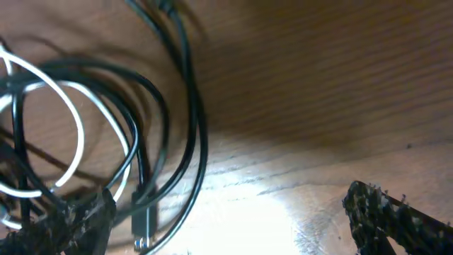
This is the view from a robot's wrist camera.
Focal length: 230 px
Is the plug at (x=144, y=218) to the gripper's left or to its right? Left.
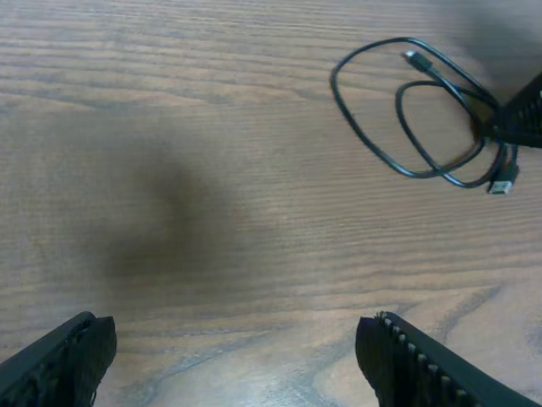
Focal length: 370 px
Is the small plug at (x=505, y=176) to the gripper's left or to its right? Right.
